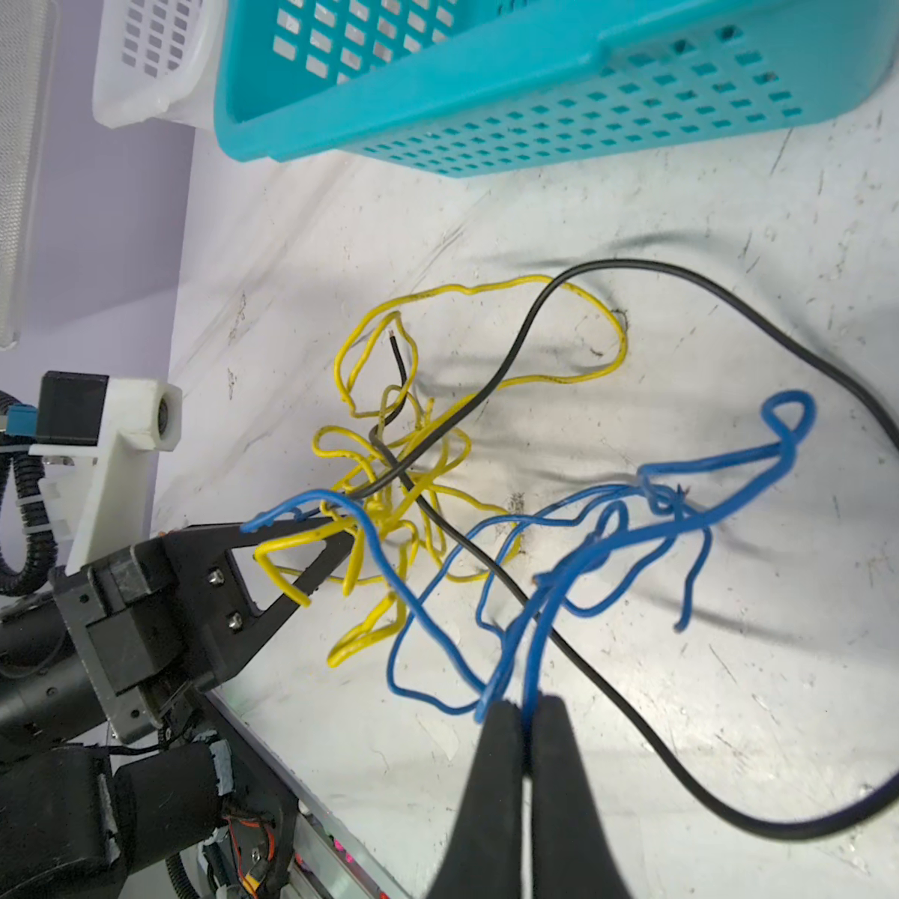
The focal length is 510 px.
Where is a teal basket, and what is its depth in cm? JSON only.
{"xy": [458, 88], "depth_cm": 11.7}
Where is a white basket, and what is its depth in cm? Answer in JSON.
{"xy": [158, 54], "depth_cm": 40.2}
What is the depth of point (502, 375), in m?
0.24
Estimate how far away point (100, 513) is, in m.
0.22
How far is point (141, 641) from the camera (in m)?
0.19
